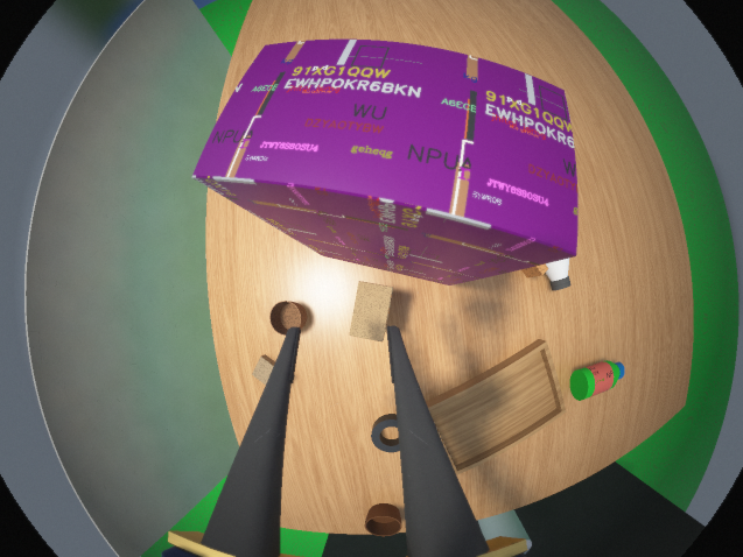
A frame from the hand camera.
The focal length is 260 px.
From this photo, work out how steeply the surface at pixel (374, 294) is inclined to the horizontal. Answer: about 0°
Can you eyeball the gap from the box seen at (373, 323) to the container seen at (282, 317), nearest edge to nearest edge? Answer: about 7.1 cm
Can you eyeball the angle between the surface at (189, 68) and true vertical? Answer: about 0°
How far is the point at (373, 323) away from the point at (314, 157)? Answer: about 17.9 cm
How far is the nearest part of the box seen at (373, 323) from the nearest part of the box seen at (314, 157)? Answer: about 2.2 cm
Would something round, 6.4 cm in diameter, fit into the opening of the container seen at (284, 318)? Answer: no
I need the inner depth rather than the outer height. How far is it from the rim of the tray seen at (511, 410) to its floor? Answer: about 1.6 cm
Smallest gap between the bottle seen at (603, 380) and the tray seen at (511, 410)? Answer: about 2.3 cm
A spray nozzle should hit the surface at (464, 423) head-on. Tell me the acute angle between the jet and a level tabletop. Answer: about 90°
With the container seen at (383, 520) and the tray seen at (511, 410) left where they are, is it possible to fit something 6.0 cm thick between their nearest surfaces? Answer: yes
